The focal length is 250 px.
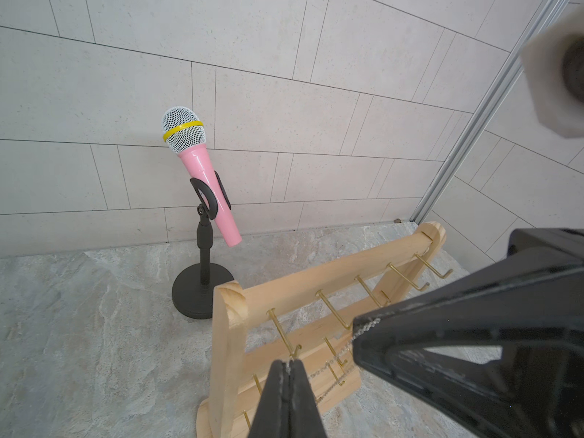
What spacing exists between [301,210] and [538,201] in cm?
55.7

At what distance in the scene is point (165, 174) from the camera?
46.0cm

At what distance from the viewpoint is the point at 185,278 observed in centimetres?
44.1

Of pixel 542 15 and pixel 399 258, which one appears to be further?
pixel 542 15

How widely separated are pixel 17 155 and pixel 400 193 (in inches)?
32.83

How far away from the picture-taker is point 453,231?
747mm

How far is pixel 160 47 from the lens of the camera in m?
0.36

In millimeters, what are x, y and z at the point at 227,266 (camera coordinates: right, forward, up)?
(-134, 503, -93)

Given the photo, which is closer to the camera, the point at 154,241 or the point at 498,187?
the point at 154,241

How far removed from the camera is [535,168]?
1.914ft

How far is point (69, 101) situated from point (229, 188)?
0.891 ft

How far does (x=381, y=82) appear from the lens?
518 millimetres

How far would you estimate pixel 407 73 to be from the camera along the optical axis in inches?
20.82

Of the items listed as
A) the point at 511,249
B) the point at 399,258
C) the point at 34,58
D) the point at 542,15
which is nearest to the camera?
the point at 511,249

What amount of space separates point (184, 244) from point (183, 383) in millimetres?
261

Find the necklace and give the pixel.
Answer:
[344, 349]

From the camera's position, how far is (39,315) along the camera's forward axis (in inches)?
13.99

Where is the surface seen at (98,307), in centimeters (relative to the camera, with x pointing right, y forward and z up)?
(-31.1, 38.3, -13.2)
